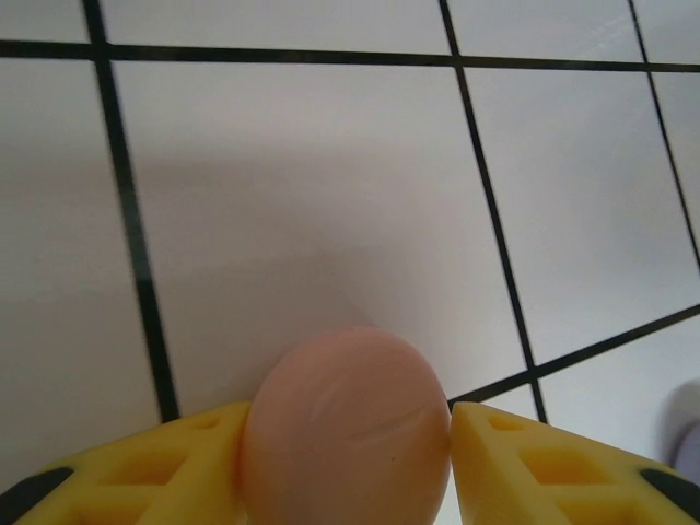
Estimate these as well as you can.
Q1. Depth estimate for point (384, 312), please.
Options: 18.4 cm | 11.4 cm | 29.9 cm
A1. 11.4 cm

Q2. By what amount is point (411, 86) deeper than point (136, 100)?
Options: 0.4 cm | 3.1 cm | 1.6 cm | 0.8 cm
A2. 3.1 cm

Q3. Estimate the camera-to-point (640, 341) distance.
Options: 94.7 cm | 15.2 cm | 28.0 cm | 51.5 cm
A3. 15.2 cm

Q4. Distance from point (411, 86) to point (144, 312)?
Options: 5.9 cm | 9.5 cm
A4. 9.5 cm

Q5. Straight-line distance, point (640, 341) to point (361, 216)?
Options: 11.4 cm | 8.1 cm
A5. 11.4 cm

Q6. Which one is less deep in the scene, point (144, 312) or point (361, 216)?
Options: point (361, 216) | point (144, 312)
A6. point (144, 312)

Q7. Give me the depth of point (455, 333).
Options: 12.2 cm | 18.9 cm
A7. 12.2 cm

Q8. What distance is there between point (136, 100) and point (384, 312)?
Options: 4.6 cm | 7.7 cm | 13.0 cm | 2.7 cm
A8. 7.7 cm

